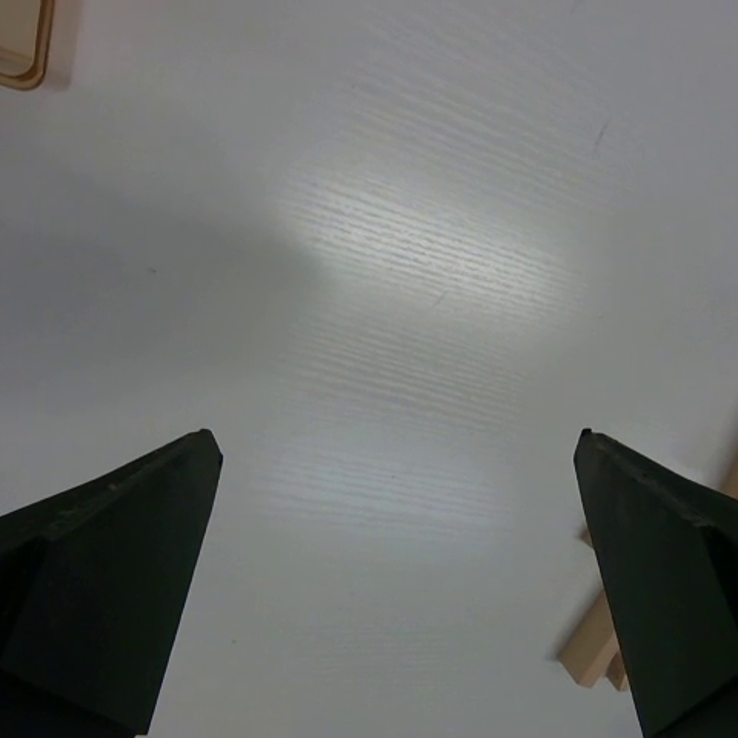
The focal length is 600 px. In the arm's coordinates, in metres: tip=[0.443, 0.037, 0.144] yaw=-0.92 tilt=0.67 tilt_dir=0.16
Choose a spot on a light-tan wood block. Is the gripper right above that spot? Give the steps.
Light-tan wood block: pixel (591, 646)
Going straight down, the gripper lands at: (298, 332)
Gap right in the picture ≈ 0.175 m
Gap up in the picture ≈ -0.225 m
Picture right, in the arm's axes = (cos(yaw), sin(yaw)) = (cos(-0.92), sin(-0.92)) = (0.606, -0.796)
Picture up, in the arm's axes = (-sin(yaw), cos(yaw)) = (0.796, 0.606)
Move = gap right * picture right + gap up * picture up = 0.175 * (0.606, -0.796) + (-0.225) * (0.796, 0.606) = (-0.073, -0.276) m
Target = tip + move = (0.443, 0.037) + (-0.073, -0.276) = (0.370, -0.239) m
Length of the move = sqrt((-0.073)^2 + (-0.276)^2) = 0.285 m
Lined up (within 0.02 m)? 0.285 >= 0.02, so no
